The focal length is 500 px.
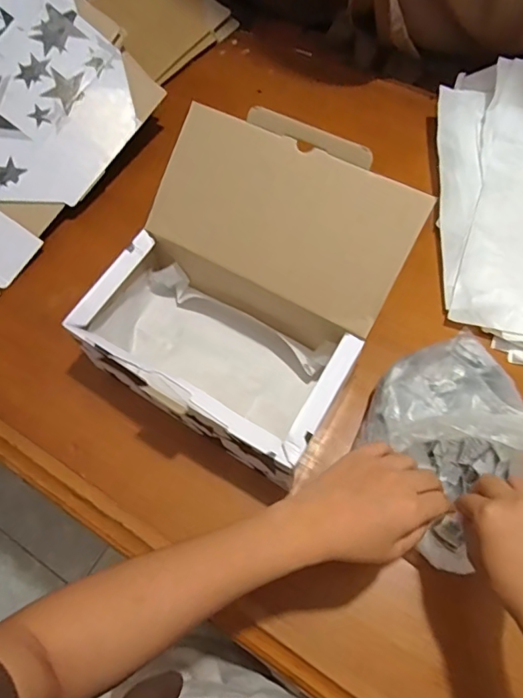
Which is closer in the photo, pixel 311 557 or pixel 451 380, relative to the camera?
pixel 311 557

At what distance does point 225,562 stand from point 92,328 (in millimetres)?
327

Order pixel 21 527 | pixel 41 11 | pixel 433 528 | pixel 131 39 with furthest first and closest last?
pixel 21 527 → pixel 131 39 → pixel 41 11 → pixel 433 528

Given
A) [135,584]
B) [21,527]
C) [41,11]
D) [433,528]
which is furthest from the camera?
[21,527]

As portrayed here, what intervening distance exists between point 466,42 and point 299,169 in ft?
1.769

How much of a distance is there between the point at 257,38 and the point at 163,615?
0.885 m

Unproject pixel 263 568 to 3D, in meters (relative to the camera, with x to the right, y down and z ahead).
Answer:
(0.002, 0.148, 0.336)

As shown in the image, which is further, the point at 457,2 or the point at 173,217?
the point at 457,2

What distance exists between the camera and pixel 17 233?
658mm

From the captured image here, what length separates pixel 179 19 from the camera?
84.4 centimetres

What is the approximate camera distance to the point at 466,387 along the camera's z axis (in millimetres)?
480

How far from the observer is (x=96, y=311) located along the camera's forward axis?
1.761ft

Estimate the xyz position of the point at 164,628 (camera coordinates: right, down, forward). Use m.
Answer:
(-0.061, 0.176, 0.313)

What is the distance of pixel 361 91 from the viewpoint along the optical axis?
78.7 centimetres

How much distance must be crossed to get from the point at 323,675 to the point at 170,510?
0.695ft

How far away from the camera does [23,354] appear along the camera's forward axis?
0.626 metres

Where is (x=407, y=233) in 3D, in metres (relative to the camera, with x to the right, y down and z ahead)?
(0.136, -0.108, 0.466)

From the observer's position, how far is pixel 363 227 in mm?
483

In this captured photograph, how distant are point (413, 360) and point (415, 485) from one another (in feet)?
0.610

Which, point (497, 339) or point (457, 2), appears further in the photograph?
point (457, 2)

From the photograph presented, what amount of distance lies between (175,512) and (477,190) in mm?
547

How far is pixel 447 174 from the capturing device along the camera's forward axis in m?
0.659

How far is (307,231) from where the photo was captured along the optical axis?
0.504 metres
